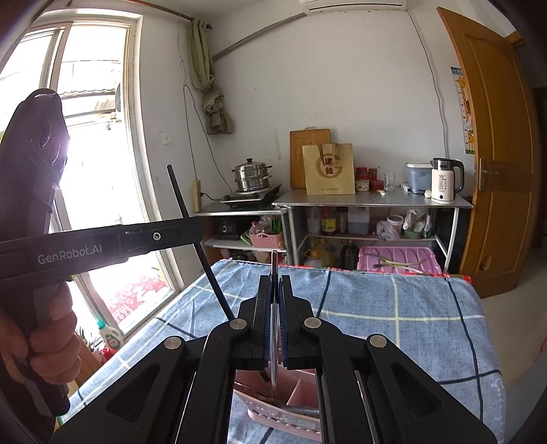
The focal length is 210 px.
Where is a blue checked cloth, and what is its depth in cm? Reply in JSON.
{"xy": [434, 318], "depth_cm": 30.5}
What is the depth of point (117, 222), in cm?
314.7
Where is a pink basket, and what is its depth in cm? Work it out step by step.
Position in the image: (261, 241)
Edges: (251, 241), (284, 241)
Apparent size = 284 − 251 = 33 px
Real size ≈ 22.0 cm
Distance = focal length × real size / apparent size = 210 × 22.0 / 33 = 140.0 cm
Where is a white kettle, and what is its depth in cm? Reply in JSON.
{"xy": [443, 193], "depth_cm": 81.3}
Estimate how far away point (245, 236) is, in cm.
145.9
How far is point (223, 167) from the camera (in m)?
1.730
